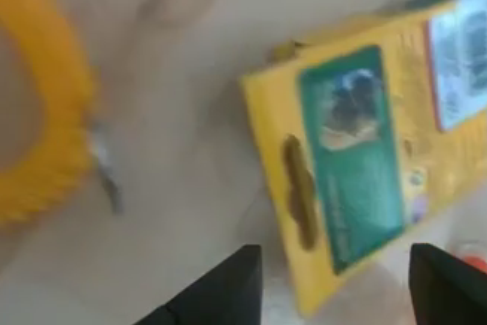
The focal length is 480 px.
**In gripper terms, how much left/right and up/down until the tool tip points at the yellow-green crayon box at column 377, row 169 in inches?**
right: 0.5 inches, up: 0.3 inches

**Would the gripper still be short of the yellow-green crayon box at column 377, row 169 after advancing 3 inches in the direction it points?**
nope

